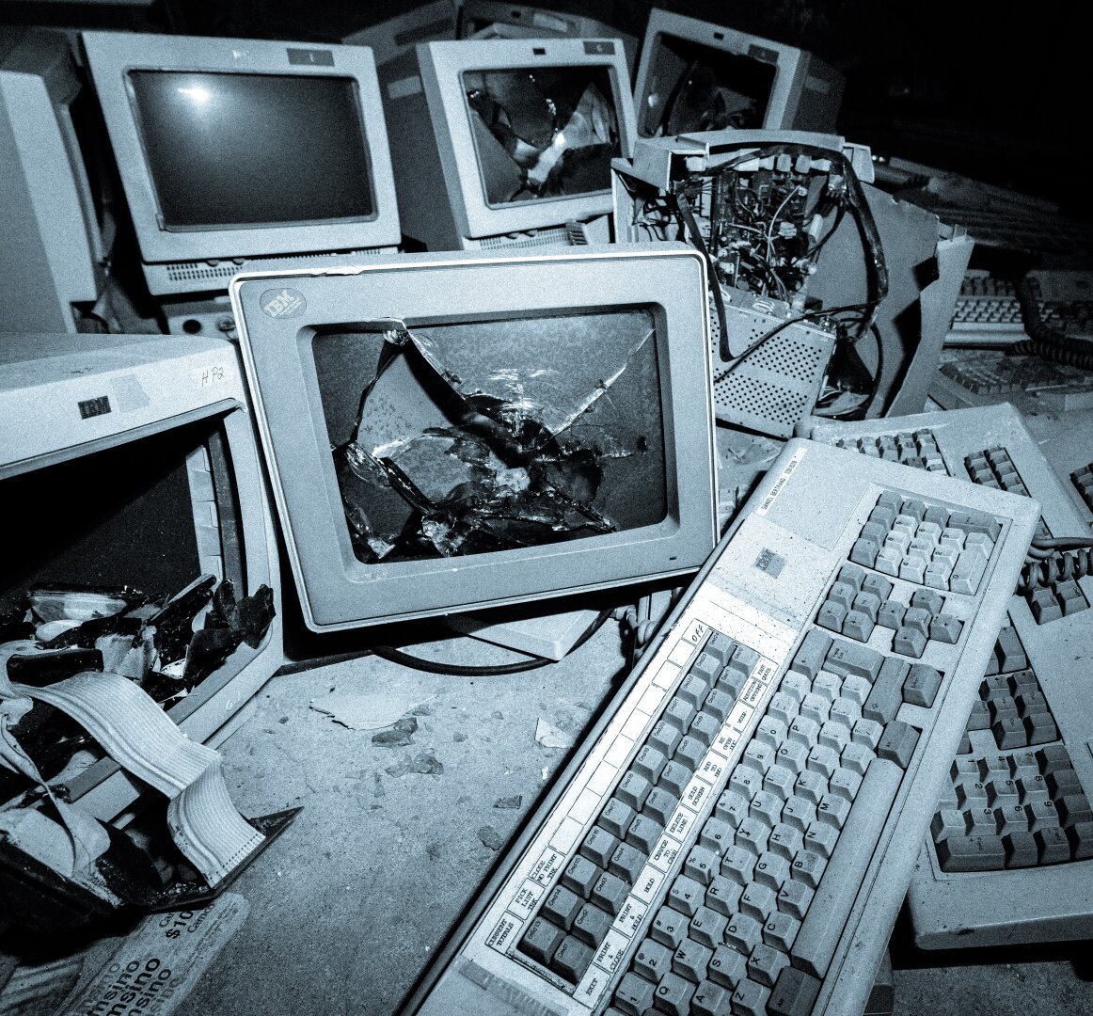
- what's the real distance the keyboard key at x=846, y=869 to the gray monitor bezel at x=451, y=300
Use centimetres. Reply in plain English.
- I'd say 41.8 centimeters.
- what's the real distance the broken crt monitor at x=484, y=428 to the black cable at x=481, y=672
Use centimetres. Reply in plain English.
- I'd say 20.2 centimeters.
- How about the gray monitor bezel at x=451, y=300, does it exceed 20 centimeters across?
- yes
